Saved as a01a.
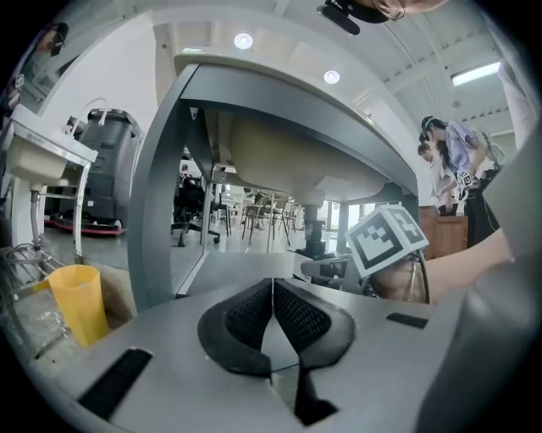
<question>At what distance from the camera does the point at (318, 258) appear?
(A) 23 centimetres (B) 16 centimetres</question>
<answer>(A) 23 centimetres</answer>
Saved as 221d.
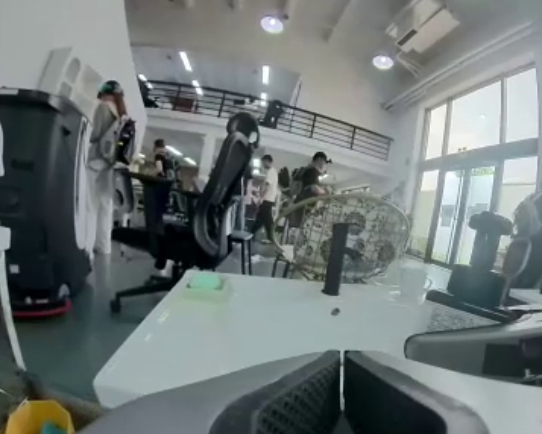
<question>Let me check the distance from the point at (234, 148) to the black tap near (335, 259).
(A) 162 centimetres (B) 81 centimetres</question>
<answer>(B) 81 centimetres</answer>
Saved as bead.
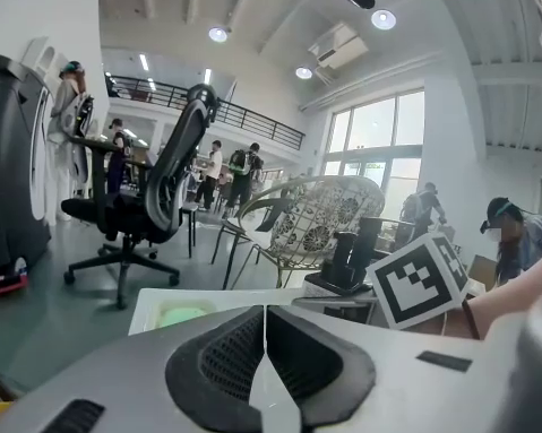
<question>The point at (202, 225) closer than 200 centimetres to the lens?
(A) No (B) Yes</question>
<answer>(A) No</answer>
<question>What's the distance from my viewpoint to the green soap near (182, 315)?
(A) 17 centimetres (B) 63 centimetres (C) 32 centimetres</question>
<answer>(A) 17 centimetres</answer>
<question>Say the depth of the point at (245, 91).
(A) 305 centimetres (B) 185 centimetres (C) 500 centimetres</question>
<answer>(C) 500 centimetres</answer>
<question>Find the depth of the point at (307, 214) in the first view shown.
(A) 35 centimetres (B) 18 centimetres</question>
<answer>(A) 35 centimetres</answer>
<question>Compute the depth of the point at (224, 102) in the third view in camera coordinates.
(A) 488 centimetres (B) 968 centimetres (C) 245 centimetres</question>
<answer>(A) 488 centimetres</answer>
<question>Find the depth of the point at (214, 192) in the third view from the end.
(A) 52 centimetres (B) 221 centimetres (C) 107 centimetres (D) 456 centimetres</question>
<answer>(C) 107 centimetres</answer>
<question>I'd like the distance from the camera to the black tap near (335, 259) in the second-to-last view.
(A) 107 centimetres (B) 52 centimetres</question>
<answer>(B) 52 centimetres</answer>
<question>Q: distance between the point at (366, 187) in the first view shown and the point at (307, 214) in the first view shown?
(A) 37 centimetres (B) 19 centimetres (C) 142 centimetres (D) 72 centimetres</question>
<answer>(B) 19 centimetres</answer>
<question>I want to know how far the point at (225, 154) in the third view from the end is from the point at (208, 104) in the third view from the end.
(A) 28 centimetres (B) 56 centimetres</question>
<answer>(A) 28 centimetres</answer>
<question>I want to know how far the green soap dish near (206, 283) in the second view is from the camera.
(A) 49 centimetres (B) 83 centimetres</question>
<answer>(A) 49 centimetres</answer>
